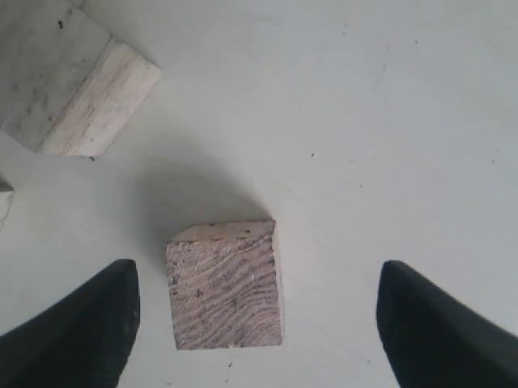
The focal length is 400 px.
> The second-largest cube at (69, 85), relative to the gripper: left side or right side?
Left.
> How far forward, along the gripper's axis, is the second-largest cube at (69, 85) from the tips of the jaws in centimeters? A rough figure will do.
7 cm.
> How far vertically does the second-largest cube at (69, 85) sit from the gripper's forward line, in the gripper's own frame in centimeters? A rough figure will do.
Up 5 cm.
